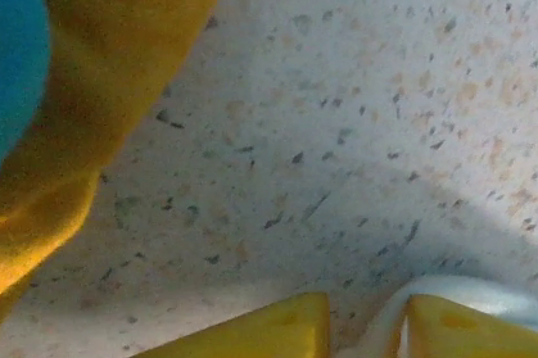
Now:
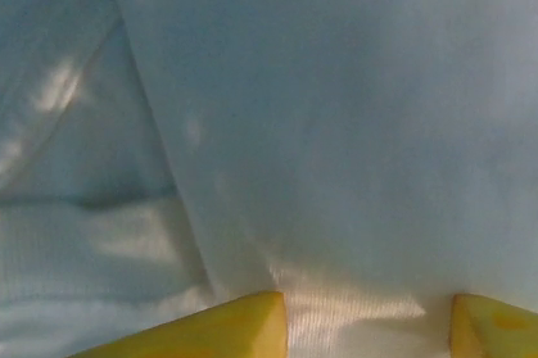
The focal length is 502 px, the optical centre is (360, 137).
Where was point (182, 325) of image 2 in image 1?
on the gripper
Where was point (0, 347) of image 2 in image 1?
out of view
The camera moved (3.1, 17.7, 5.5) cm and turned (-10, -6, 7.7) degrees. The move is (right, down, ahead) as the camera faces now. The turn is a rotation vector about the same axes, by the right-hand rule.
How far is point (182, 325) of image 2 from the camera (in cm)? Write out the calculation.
Same point in image 1: it moves with the camera, so can't triangulate
Estimated depth ≈ 7.6 cm
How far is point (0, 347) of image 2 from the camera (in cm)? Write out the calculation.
Same point in image 1: out of view, so can't triangulate
Estimated depth ≈ 10.5 cm
